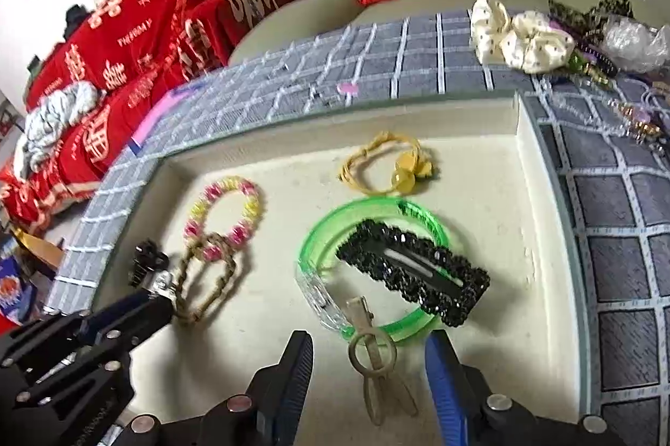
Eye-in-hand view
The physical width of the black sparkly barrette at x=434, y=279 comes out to 2.7 cm.
